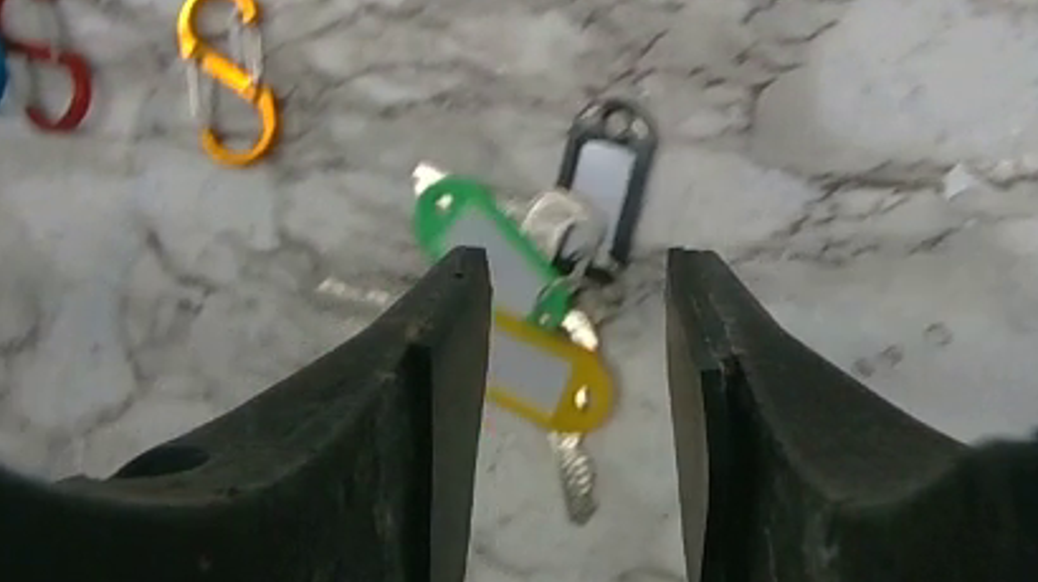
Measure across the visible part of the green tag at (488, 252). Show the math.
Actual size ≈ 4.9 cm
Edges: (425, 189), (560, 323)
Size in the image = sqrt((560 - 425)^2 + (323 - 189)^2) = 190 px
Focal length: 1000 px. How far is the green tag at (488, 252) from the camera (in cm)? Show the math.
Distance = focal length * actual size / size in the image = 1000 * 4.9 / 190 = 25.8 cm
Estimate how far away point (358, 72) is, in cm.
26.6
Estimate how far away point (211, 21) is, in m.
0.273
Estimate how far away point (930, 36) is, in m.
0.241
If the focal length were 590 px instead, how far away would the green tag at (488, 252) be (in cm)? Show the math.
Distance = focal length * actual size / size in the image = 590 * 4.9 / 190 = 15.2 cm
